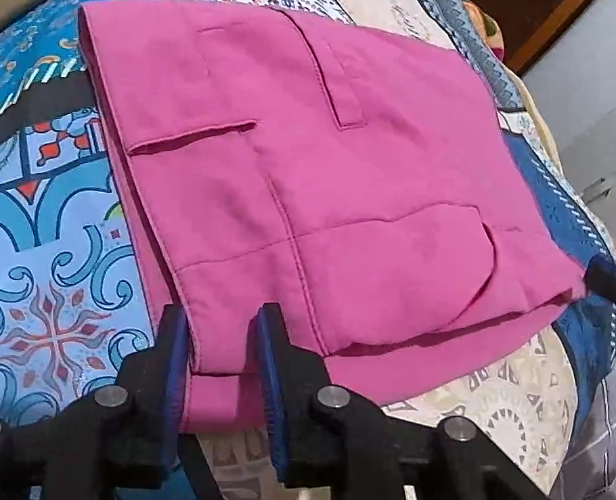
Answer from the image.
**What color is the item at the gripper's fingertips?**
Pink

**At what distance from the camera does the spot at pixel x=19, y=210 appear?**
5.0 inches

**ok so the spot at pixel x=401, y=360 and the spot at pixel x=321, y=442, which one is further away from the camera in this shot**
the spot at pixel x=401, y=360

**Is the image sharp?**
The image is slightly soft, but the main shapes and seams are clear.

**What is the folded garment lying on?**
A colorful patterned fabric

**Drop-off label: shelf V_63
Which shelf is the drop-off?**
Shelf V_63

